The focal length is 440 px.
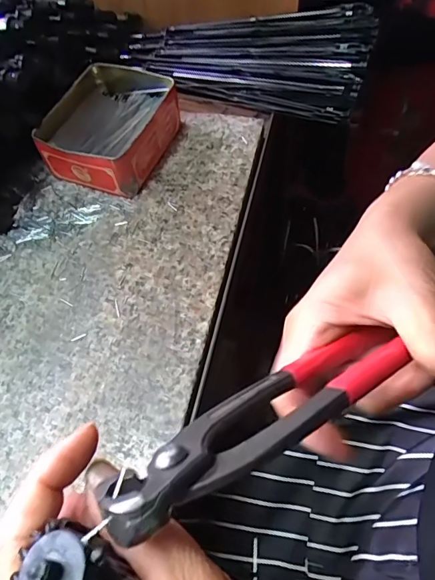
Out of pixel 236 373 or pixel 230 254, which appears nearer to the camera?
pixel 230 254

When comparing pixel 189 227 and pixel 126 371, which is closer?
pixel 126 371

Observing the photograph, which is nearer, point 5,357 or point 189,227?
point 5,357

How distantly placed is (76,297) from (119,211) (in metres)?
0.094

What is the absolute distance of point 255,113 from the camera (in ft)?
1.576

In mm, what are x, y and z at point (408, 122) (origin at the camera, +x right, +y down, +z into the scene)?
(498, -437, 1135)

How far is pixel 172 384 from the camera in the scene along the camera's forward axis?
1.030 ft

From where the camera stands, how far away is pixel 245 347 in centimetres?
107.2

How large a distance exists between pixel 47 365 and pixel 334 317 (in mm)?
226

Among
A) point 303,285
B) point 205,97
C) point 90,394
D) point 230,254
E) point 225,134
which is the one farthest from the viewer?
point 303,285

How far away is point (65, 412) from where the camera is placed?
310 mm

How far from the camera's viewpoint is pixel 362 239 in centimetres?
22.7

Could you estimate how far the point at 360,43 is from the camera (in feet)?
1.458

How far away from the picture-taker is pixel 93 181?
404mm

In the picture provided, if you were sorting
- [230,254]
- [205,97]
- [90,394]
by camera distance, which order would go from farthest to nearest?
[205,97] → [230,254] → [90,394]

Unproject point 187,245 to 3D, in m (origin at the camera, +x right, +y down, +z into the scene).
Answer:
(-0.026, -0.038, 0.375)

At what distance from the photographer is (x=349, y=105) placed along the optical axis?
1.427ft

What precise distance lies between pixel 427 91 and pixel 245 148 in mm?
802

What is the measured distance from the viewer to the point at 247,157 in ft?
1.384

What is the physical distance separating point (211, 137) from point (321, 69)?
0.133 meters

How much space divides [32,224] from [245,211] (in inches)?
7.68

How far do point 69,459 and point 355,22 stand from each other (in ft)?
1.646

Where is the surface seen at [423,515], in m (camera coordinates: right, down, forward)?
(0.145, 0.158, 0.305)
